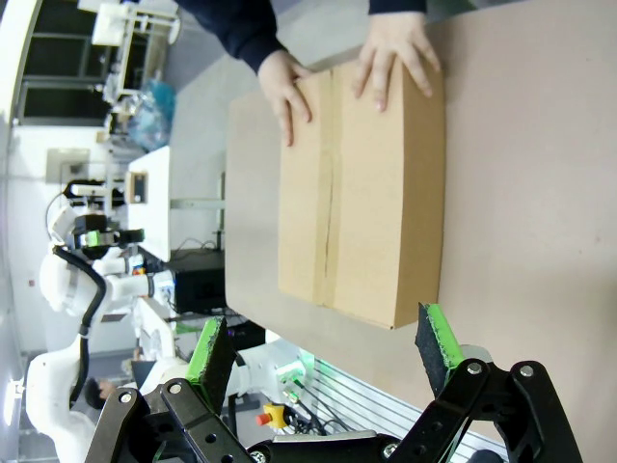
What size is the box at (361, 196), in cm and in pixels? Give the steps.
Physical size ≈ 29.4 cm
Endpoints: (359, 319), (364, 93)
Size in pixels = √((364 − 359)² + (319 − 93)²) = 226 px
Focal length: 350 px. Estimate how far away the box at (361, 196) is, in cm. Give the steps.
Depth = focal length × physical size / size in pixels = 350 × 29.4 / 226 = 45.5 cm
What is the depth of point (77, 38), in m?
3.887
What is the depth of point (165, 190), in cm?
167.6
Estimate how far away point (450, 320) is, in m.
0.459
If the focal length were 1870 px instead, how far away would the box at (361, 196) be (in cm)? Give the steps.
Depth = focal length × physical size / size in pixels = 1870 × 29.4 / 226 = 243.3 cm
